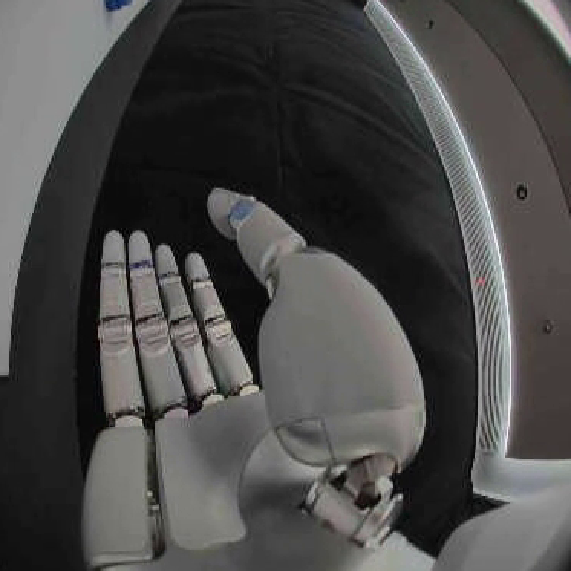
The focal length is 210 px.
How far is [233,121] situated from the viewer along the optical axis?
0.64 metres

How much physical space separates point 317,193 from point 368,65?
115.0 cm

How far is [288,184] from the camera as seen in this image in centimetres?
68.5

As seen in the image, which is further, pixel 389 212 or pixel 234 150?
pixel 389 212

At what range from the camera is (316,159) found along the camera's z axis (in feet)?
2.46

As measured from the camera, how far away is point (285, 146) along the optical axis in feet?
2.32

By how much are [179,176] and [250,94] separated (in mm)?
423

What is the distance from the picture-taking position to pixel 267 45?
2.519 ft

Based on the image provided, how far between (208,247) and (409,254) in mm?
872

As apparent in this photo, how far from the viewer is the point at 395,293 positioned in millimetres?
816

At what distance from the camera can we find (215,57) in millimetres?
646

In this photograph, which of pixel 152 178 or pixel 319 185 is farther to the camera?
pixel 319 185

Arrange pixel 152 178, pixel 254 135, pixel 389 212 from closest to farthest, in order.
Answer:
pixel 152 178 < pixel 254 135 < pixel 389 212

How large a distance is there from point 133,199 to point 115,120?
1.313ft

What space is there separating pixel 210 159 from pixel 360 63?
1263 millimetres

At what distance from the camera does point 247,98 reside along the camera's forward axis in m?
0.67

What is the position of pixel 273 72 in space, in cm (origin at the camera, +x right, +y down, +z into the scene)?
(-3.2, -77.4, 74.7)

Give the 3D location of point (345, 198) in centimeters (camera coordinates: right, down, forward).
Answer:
(24.0, -27.2, 77.7)

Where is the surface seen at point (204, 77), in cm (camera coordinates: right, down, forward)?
(-30.3, -66.7, 61.5)

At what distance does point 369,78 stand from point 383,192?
2.503 ft

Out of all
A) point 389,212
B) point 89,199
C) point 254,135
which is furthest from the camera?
point 389,212

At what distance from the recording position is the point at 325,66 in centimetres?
89.7

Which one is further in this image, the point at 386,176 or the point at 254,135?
the point at 386,176
